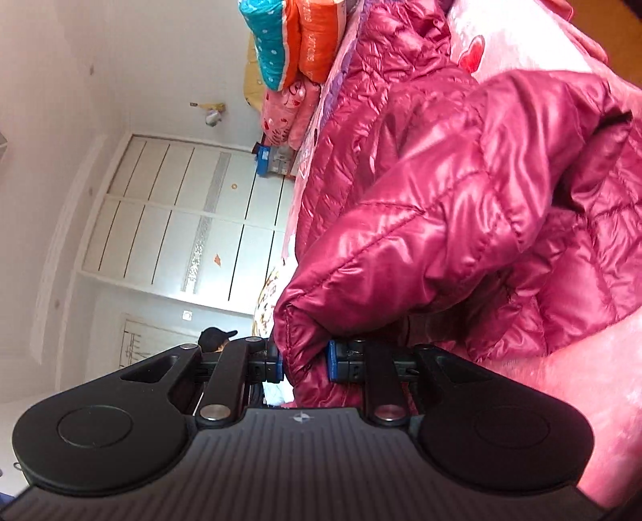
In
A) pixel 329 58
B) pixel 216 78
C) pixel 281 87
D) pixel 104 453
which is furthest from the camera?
pixel 216 78

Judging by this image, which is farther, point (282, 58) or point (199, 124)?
point (199, 124)

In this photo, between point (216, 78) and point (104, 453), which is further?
point (216, 78)

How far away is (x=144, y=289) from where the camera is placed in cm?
241.5

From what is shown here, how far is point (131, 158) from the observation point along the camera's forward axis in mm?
2694

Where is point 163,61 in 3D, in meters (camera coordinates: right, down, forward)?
(-1.202, -1.639, 1.856)

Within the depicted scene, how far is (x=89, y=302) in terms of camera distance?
2.46m

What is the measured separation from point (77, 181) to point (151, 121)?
1015mm

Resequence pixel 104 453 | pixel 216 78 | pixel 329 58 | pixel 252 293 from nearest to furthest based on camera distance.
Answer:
pixel 104 453
pixel 329 58
pixel 216 78
pixel 252 293

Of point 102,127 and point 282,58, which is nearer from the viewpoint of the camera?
point 282,58

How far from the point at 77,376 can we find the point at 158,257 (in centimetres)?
163.3

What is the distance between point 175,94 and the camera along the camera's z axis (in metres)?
2.26

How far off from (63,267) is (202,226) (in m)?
1.46

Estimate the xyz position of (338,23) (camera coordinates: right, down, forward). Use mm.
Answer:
(134, -1034, 1008)

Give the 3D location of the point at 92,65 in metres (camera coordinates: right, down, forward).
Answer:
(-1.950, -1.742, 1.719)

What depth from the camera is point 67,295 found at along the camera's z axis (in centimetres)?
215.5

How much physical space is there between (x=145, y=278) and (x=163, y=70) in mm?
1880

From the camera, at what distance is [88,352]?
7.861 ft

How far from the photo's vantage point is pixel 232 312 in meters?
2.60

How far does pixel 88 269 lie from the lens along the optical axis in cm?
231.0

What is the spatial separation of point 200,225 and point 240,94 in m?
1.26

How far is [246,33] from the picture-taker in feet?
5.32

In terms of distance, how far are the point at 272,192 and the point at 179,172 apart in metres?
1.01
